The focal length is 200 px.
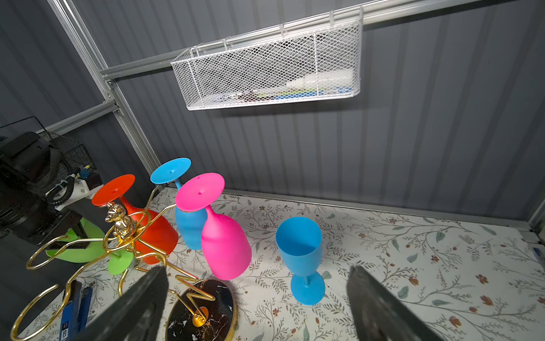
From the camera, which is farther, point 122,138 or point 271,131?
point 122,138

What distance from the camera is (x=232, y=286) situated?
50.0cm

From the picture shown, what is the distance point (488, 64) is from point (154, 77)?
807 mm

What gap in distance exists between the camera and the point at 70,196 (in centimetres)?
37.5

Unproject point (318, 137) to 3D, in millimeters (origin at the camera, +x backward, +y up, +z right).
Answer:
(-568, 88, 122)

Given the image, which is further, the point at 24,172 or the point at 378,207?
the point at 378,207

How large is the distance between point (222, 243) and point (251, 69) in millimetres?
308

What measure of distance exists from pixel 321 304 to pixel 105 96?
2.981ft

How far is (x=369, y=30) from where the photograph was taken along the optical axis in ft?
1.305

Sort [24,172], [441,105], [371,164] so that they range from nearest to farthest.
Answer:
[24,172]
[441,105]
[371,164]

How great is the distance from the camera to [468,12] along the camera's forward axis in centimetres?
34.9

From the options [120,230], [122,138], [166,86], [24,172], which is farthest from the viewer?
[122,138]

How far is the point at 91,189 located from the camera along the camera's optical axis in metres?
0.403

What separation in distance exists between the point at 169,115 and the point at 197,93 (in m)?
0.313

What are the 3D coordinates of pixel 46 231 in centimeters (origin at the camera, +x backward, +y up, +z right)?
(-33.1, -10.1, -39.7)

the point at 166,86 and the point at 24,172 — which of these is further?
the point at 166,86

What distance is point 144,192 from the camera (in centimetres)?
86.3

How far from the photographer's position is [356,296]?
0.311ft

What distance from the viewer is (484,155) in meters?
0.472

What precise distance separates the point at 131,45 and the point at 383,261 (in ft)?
2.897

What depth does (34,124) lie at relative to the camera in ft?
1.720

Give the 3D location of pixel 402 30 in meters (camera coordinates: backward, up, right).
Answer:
(-0.384, 0.243, 0.238)

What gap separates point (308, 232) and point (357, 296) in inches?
12.90
